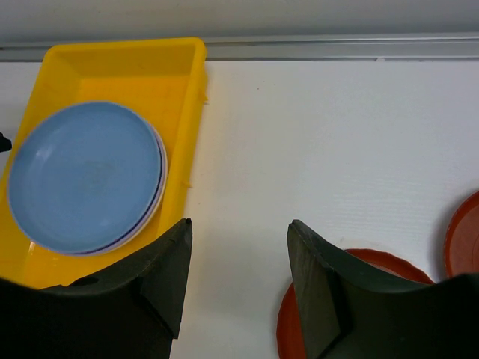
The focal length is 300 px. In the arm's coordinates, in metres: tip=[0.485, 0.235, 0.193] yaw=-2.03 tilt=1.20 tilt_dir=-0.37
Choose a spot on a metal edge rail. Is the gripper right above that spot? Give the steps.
Metal edge rail: pixel (413, 46)
Where the gripper would land: (280, 258)
Offset right in the picture ≈ 0.192 m
Offset up in the picture ≈ 0.270 m
Picture right, in the arm's axes = (cos(yaw), sin(yaw)) = (cos(-2.03), sin(-2.03)) = (-0.443, -0.896)
Picture up, in the arm's axes = (-sin(yaw), cos(yaw)) = (0.896, -0.443)
Move = offset right × picture right + offset up × picture up = 0.192 × (-0.443, -0.896) + 0.270 × (0.896, -0.443) = (0.157, -0.292) m
Goal = tip + move = (0.485, 0.235) + (0.157, -0.292) = (0.642, -0.057) m
Distance to move = √(0.157² + (-0.292)²) = 0.332 m
Lined up (within 0.02 m)? 0.332 ≥ 0.02, so no
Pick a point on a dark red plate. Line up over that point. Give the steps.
Dark red plate: pixel (288, 333)
Where the gripper would land: (280, 258)
Offset right in the picture ≈ 0.005 m
Offset up in the picture ≈ -0.076 m
Picture right, in the arm's axes = (cos(yaw), sin(yaw)) = (cos(-2.03), sin(-2.03)) = (-0.443, -0.896)
Picture up, in the arm's axes = (-sin(yaw), cos(yaw)) = (0.896, -0.443)
Move = offset right × picture right + offset up × picture up = 0.005 × (-0.443, -0.896) + (-0.076) × (0.896, -0.443) = (-0.070, 0.029) m
Goal = tip + move = (0.485, 0.235) + (-0.070, 0.029) = (0.415, 0.264) m
Distance to move = √((-0.070)² + 0.029²) = 0.076 m
Lined up already (within 0.02 m)? 0.076 ≥ 0.02, so no
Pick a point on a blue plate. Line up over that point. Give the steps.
Blue plate: pixel (85, 173)
Where the gripper would land: (280, 258)
Offset right in the picture ≈ -0.252 m
Offset up in the picture ≈ 0.115 m
Picture right, in the arm's axes = (cos(yaw), sin(yaw)) = (cos(-2.03), sin(-2.03)) = (-0.443, -0.896)
Picture up, in the arm's axes = (-sin(yaw), cos(yaw)) = (0.896, -0.443)
Move = offset right × picture right + offset up × picture up = -0.252 × (-0.443, -0.896) + 0.115 × (0.896, -0.443) = (0.215, 0.175) m
Goal = tip + move = (0.485, 0.235) + (0.215, 0.175) = (0.700, 0.410) m
Distance to move = √(0.215² + 0.175²) = 0.277 m
Lined up already (within 0.02 m)? 0.277 ≥ 0.02, so no
